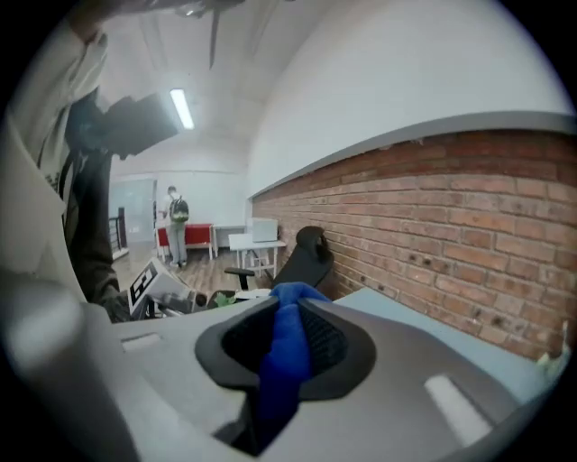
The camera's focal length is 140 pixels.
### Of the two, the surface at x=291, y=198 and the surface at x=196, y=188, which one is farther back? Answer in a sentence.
I'd go with the surface at x=196, y=188.

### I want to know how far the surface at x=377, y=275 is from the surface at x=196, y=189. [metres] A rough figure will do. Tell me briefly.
Estimated: 4.2 m.

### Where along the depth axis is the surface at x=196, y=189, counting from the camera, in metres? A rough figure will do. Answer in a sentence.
It's about 3.2 m away.

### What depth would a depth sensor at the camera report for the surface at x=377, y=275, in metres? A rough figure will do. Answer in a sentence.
I'd estimate 0.6 m.

